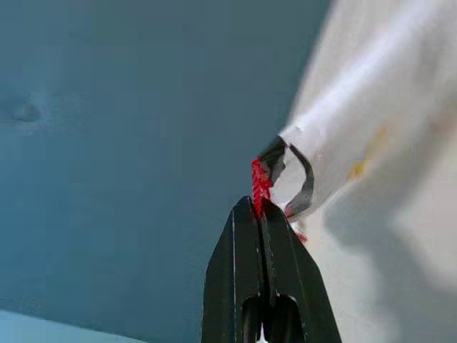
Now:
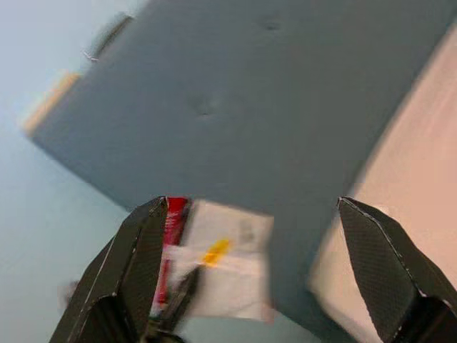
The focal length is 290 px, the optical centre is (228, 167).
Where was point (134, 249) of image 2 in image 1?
on the gripper
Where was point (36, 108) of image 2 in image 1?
out of view
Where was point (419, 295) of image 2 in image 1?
on the gripper
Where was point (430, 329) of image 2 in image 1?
on the gripper
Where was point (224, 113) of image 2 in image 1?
[49, 106]
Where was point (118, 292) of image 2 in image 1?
on the gripper
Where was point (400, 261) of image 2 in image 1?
on the gripper
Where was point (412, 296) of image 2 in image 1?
on the gripper
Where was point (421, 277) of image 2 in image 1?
on the gripper
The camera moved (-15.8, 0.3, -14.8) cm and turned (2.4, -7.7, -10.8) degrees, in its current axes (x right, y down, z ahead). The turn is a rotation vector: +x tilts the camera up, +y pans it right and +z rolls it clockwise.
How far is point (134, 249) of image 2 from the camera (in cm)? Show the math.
Same point in image 1: it moves with the camera, so can't triangulate
Depth by eye ≈ 7.8 cm
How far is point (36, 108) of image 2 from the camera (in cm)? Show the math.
Same point in image 1: out of view, so can't triangulate
Depth by eye ≈ 58.2 cm
